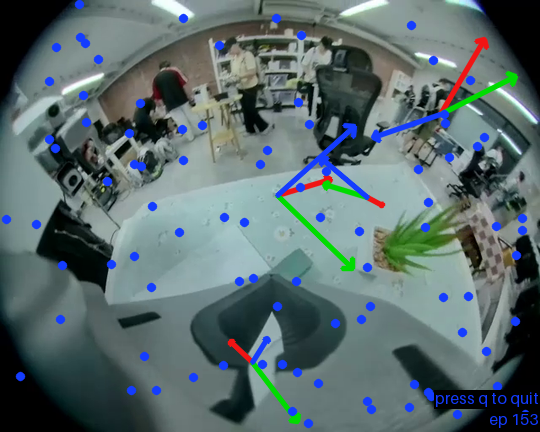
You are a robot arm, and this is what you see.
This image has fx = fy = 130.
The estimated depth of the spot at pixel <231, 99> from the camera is 1029 millimetres.
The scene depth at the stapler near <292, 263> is 125 millimetres.
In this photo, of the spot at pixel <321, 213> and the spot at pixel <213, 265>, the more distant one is the spot at pixel <321, 213>.
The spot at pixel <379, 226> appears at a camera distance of 172 millimetres.
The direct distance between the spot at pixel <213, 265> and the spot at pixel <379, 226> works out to 266 millimetres.
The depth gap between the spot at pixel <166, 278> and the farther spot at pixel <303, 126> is 2029 millimetres.
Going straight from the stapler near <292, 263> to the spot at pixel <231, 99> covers 1587 millimetres.
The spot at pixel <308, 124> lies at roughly 2236 millimetres from the camera.
